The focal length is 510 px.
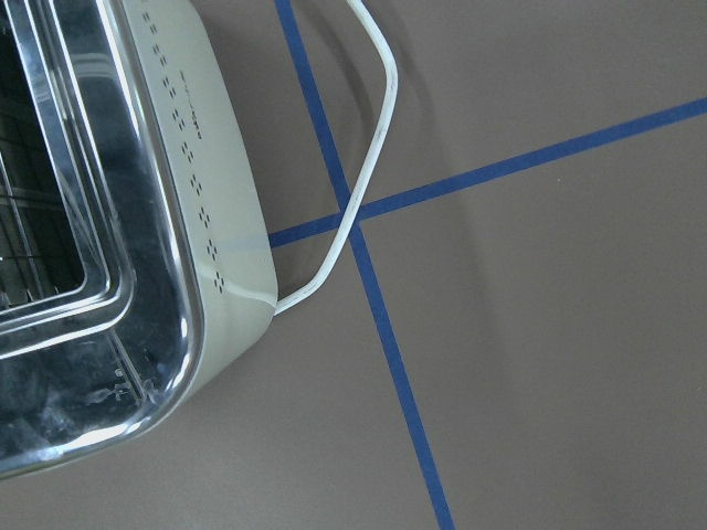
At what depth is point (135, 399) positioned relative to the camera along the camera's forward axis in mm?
168

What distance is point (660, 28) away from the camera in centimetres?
33.4

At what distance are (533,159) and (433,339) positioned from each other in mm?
137

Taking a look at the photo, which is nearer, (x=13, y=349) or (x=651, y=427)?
(x=13, y=349)

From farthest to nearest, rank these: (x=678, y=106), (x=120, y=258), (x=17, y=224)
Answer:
(x=678, y=106)
(x=17, y=224)
(x=120, y=258)

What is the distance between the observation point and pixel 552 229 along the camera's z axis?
1.121 ft

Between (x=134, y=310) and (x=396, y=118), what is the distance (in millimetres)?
230

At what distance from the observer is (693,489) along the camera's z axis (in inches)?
13.64

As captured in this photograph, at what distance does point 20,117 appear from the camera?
8.81 inches

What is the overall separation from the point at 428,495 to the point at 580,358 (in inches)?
5.48

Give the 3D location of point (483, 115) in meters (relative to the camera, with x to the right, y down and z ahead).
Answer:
(0.086, -0.101, 0.340)

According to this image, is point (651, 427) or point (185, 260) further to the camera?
point (651, 427)

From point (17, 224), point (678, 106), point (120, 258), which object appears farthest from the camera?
point (678, 106)

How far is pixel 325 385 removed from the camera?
35.0 centimetres

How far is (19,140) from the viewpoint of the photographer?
0.218 m

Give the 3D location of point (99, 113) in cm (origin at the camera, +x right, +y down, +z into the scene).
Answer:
(-8.2, -5.0, 16.6)

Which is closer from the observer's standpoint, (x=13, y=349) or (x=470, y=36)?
(x=13, y=349)

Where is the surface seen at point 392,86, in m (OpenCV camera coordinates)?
(0.025, -0.115, 0.327)

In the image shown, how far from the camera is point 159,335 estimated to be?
0.168m

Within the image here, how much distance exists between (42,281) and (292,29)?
229 millimetres

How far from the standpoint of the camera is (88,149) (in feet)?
0.544

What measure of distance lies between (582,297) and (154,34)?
294 millimetres

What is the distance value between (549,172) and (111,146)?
10.73 inches
